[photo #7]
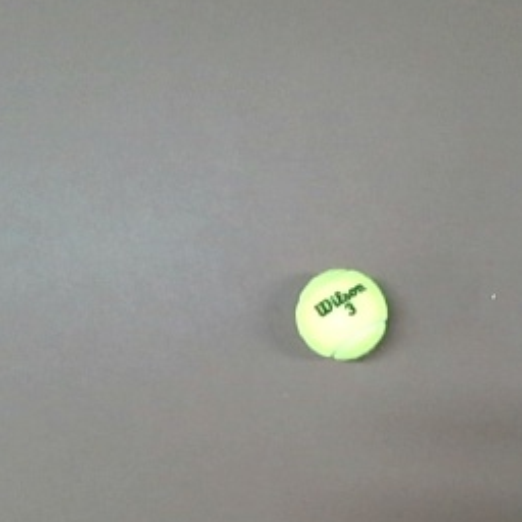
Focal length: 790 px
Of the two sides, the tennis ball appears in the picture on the right.
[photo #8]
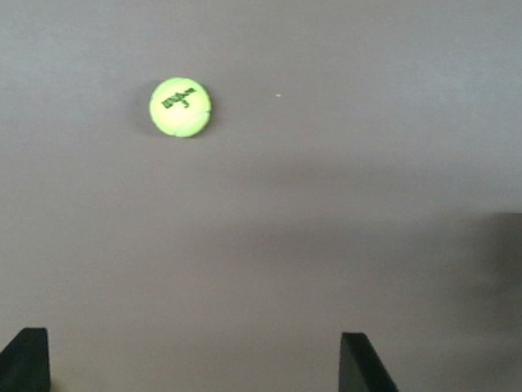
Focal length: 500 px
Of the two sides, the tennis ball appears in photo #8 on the left.
